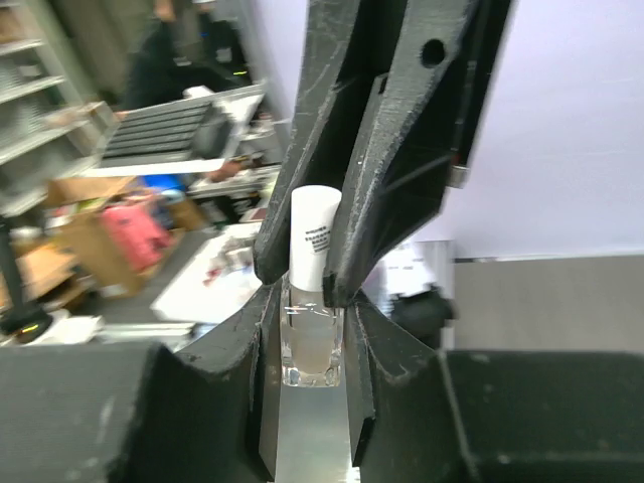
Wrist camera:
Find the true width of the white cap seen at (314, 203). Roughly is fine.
11 millimeters.
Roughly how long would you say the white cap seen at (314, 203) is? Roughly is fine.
32 millimeters.
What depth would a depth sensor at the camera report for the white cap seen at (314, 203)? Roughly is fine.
110 millimeters.
